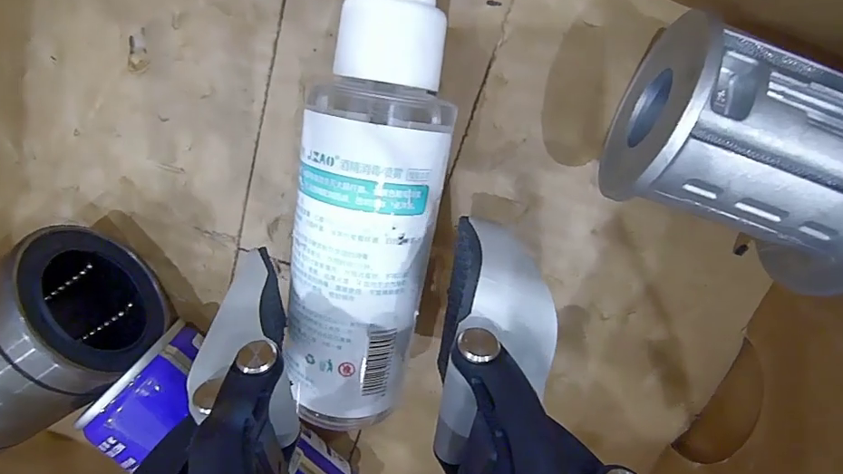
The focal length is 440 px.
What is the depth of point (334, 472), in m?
0.150
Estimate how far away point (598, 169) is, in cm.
12.5
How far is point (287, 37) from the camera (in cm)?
12.5
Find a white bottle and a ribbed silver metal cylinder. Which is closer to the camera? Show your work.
White bottle: at (376, 130), depth ≈ 9.9 cm
Ribbed silver metal cylinder: at (98, 295), depth ≈ 14.0 cm
Comparison: 9.9 < 14.0
Answer: white bottle
